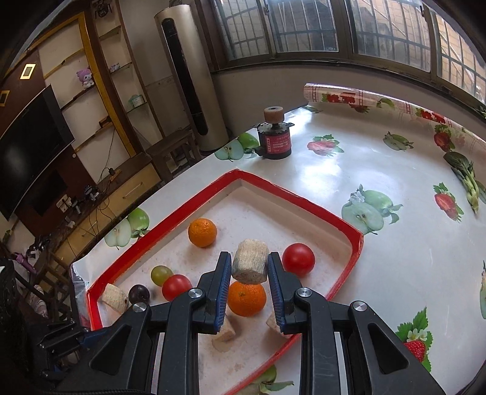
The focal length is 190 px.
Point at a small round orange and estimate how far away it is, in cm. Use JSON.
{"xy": [201, 232], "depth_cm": 21.1}
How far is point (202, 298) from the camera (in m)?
0.08
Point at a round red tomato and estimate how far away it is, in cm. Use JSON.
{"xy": [297, 258], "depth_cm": 16.5}
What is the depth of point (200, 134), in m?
1.86
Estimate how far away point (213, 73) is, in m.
1.63
